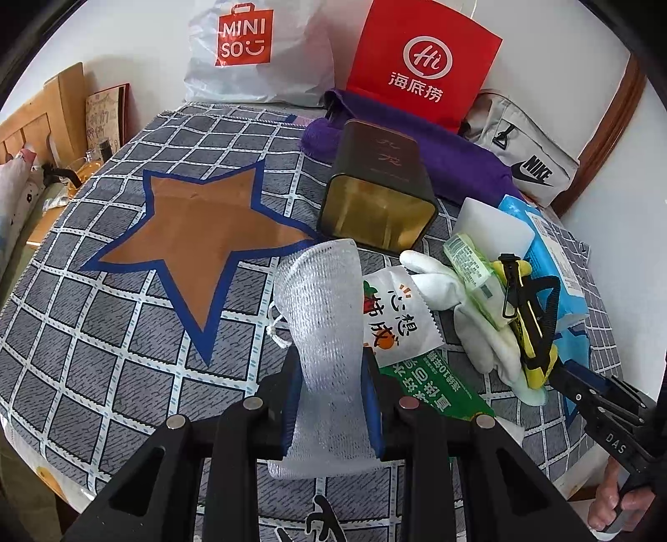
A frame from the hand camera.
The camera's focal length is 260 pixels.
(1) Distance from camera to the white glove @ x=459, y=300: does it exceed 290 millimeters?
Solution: No
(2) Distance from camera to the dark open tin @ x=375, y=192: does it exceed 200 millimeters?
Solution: No
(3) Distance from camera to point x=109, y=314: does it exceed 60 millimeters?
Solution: Yes
